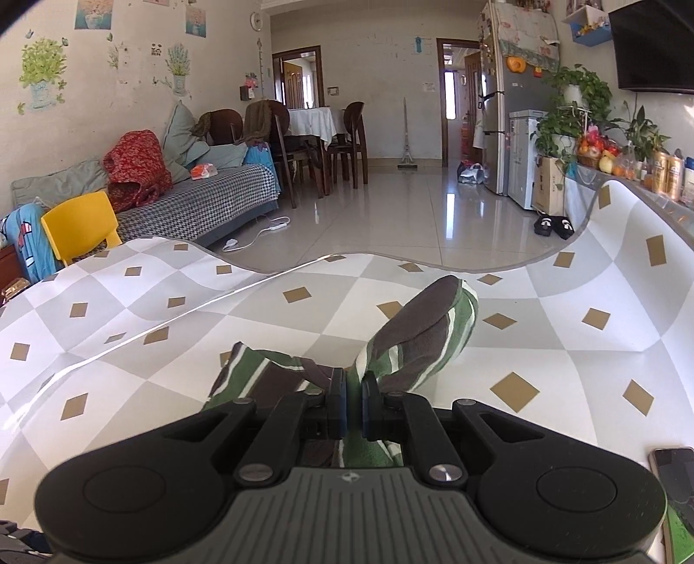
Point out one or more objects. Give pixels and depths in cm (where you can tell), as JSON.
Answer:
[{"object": "phone", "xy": [677, 486]}, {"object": "yellow chair", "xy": [82, 221], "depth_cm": 73.0}]

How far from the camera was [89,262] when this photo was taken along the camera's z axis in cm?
67.9

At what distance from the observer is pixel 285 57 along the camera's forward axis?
11.983 ft

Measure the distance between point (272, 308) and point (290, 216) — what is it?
1.708 meters

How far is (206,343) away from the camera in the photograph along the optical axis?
17.49 inches

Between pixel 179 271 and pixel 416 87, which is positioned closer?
pixel 179 271

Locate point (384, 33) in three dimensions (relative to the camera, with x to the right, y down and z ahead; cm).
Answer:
(49.6, -380.7, 341.2)

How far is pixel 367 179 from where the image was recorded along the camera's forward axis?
121.81 inches

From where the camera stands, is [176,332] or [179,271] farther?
[179,271]

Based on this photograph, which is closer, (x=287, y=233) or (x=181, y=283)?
(x=181, y=283)

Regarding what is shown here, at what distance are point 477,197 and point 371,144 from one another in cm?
230.0

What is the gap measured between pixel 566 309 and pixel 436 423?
52.1 cm

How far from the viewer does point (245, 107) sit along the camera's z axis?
2.739 meters

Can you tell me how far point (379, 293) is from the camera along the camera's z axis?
56.9cm

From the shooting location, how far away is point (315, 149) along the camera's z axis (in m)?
2.390

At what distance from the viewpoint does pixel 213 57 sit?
2100 mm

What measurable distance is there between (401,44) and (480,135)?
213.7 centimetres

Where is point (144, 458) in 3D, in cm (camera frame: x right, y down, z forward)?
(-4.4, 3.4, 5.3)
